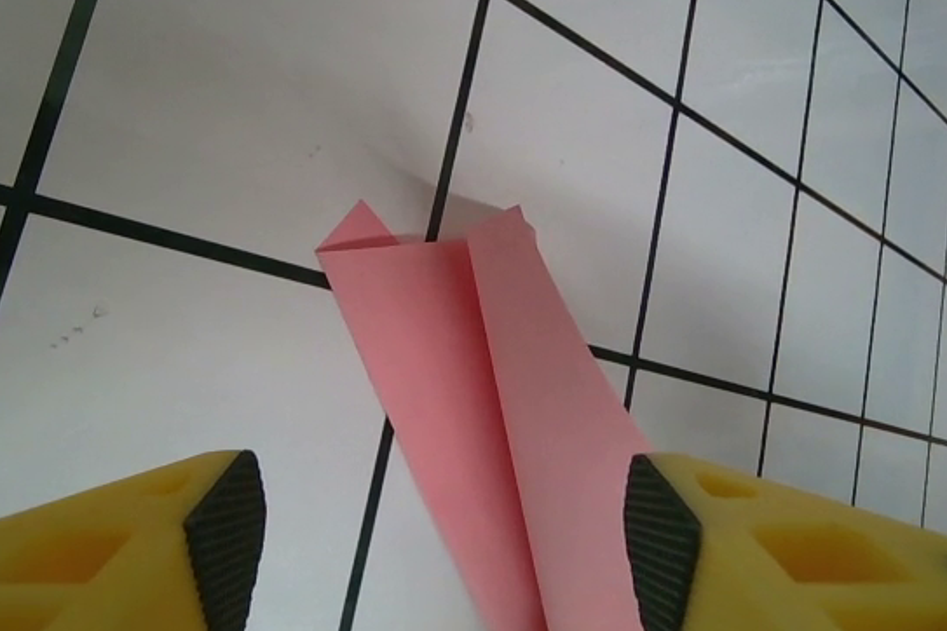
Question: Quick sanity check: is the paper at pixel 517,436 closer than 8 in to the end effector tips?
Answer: yes

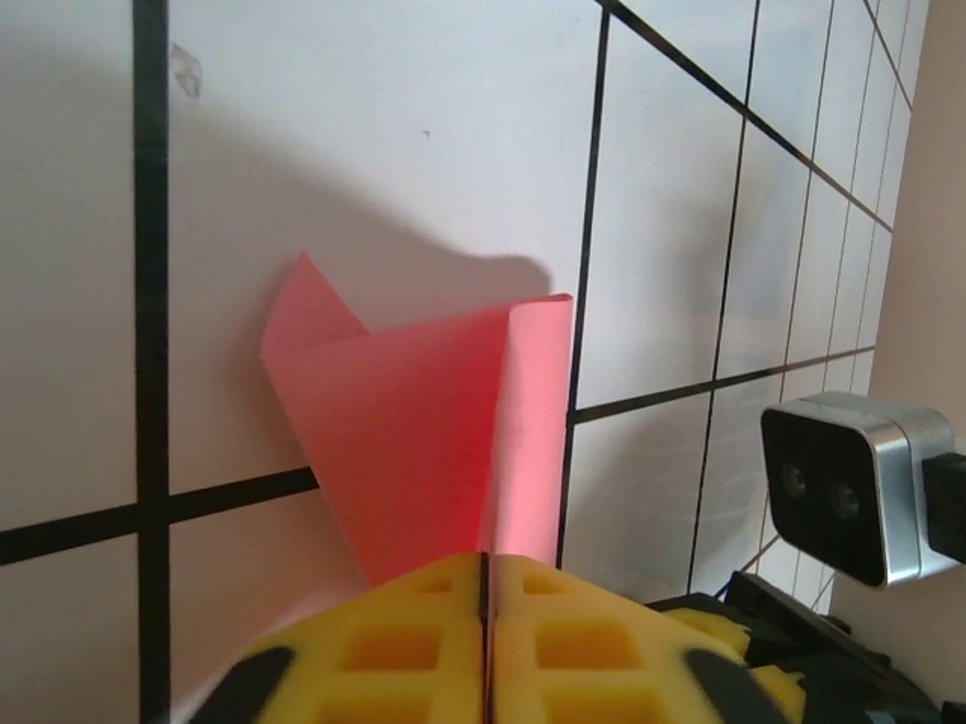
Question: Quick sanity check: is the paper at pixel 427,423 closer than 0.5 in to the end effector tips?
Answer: no

